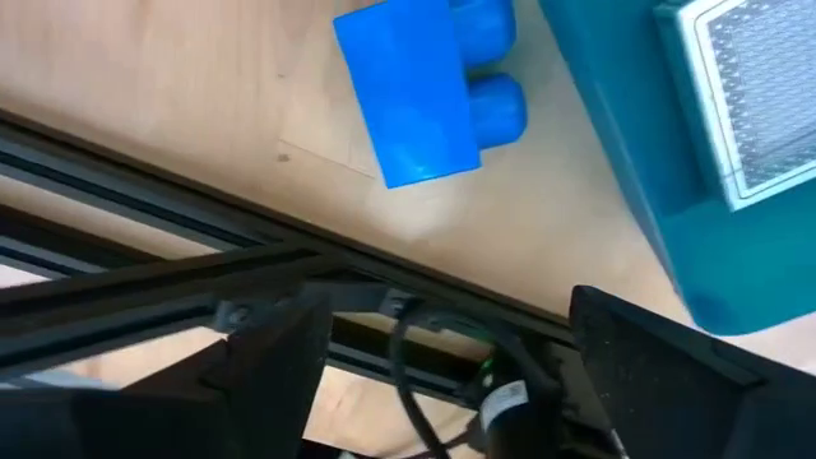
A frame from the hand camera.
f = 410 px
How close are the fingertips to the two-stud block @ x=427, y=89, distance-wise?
8.4 centimeters
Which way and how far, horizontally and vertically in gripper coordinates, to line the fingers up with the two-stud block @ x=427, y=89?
left: 0.4 centimeters / up: 5.1 centimeters
